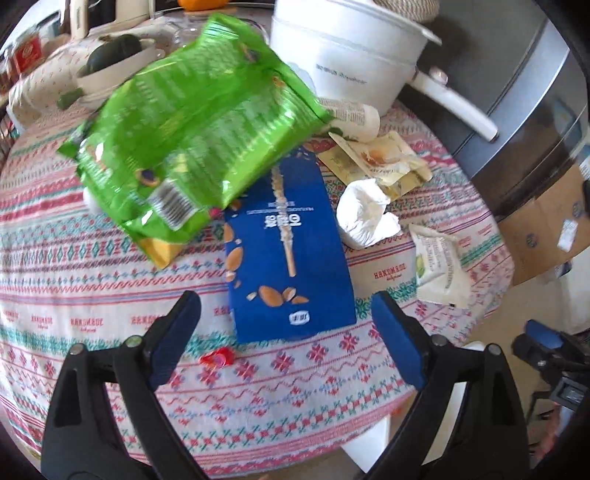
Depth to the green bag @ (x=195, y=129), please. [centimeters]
13.2cm
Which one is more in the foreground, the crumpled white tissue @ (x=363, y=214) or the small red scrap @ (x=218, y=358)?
The small red scrap
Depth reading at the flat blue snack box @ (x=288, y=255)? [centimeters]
15.9cm
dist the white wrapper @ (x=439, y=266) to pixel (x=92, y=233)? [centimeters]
32.6cm
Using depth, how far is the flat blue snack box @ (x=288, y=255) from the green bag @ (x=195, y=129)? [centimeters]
10.8cm
